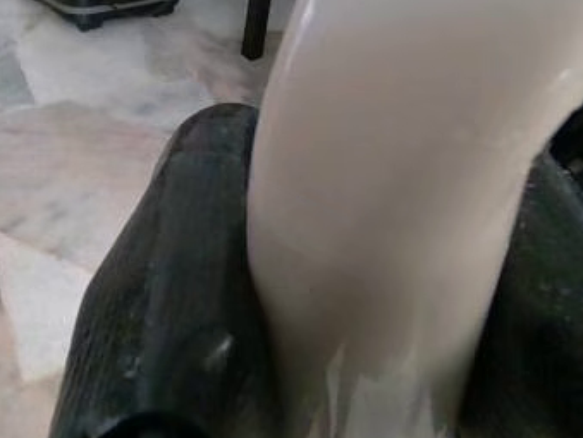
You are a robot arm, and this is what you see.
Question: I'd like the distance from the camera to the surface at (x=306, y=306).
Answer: Maybe 6cm.

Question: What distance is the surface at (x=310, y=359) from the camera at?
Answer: Looks like 7cm.

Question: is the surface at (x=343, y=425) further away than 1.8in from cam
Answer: Yes.

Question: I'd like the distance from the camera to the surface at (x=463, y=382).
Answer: About 7cm from the camera.

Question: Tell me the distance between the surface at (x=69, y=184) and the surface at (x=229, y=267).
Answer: About 105cm.

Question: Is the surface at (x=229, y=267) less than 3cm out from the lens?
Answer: No.

